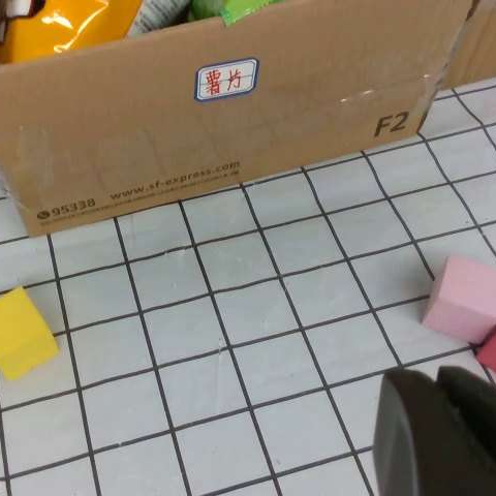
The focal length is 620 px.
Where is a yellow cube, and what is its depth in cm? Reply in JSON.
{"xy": [12, 330], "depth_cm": 37.1}
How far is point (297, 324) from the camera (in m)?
0.41
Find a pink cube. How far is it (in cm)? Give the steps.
Pixel: (467, 299)
Edges: (455, 336), (479, 263)
Size in the image = sqrt((479 - 455)^2 + (336 - 263)^2) = 77 px
Actual size ≈ 4.8 cm
Distance = focal length * actual size / size in the image = 620 * 4.8 / 77 = 38.6 cm
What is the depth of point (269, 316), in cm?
41.2
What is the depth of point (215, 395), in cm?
38.5
